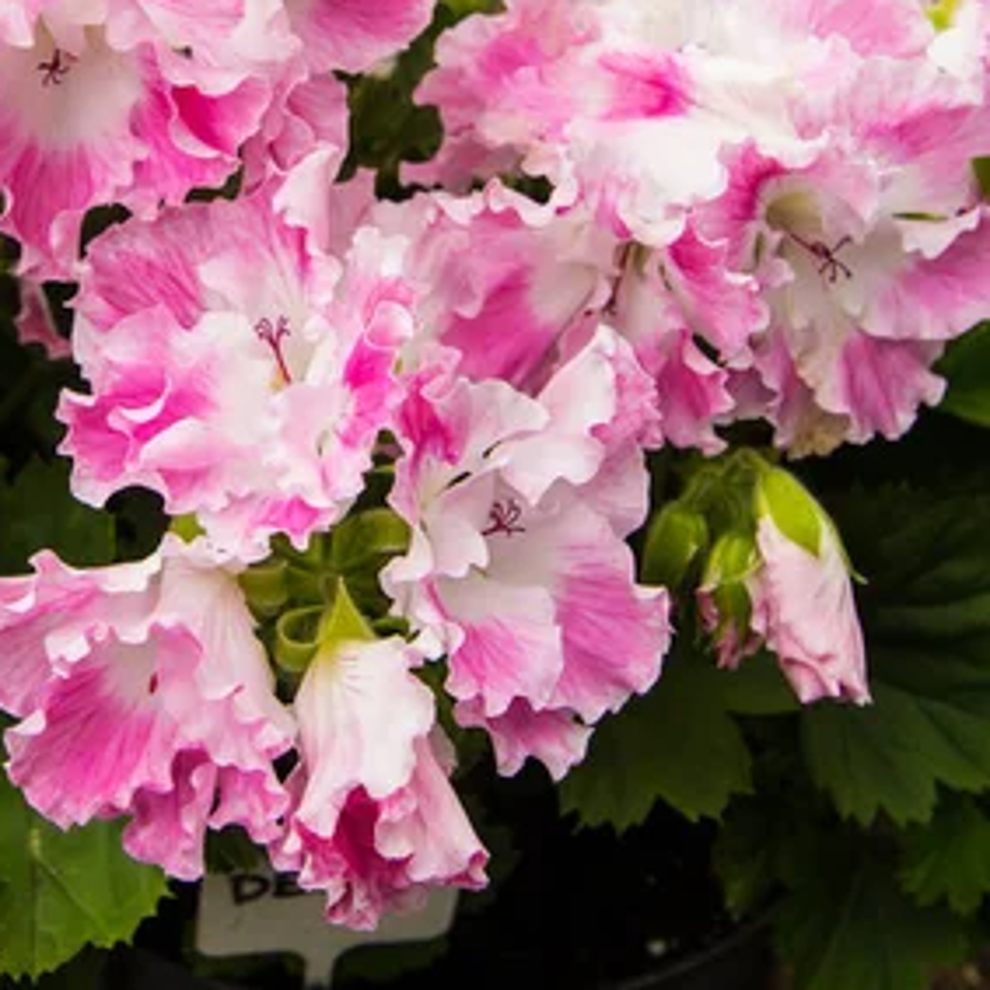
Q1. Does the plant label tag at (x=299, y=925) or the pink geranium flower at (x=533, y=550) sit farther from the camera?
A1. plant label tag

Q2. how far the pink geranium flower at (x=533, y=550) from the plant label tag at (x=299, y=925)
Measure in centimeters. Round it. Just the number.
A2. 17

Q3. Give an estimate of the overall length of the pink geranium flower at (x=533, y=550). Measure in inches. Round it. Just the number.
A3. 2

